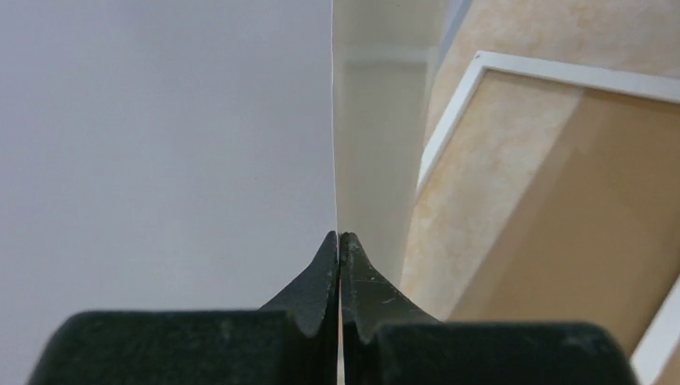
How far into the scene is the surface at (451, 304), counting from the camera? Don't use digits.
Answer: Fifty centimetres.
How far into the scene is the surface at (411, 239), counting from the camera? Don't use digits.
Answer: Fifty-seven centimetres.
Is the surface at (206, 140) further back in the scene than the surface at (80, 29)?
Answer: Yes.
How far off is the surface at (294, 241) from whoever took this picture? Don't use digits.
Answer: Sixty centimetres.
Work out how far the surface at (550, 146) is from the camera's viewpoint. Don't use digits.
Answer: Forty-eight centimetres.
Give me the range from the camera to the surface at (390, 294). Don't use digits.
Answer: Nine centimetres.
